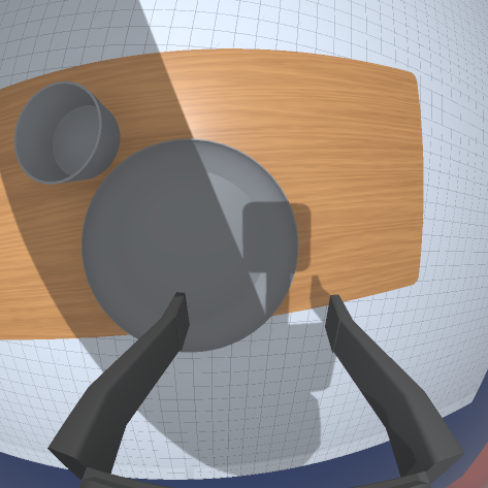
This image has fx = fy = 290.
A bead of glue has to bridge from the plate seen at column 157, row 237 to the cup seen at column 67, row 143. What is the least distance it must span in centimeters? 0.9 cm.
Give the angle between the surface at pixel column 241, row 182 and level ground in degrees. 22°.
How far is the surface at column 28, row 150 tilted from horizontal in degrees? 88°.
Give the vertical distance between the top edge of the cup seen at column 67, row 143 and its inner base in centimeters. 5.8 cm.
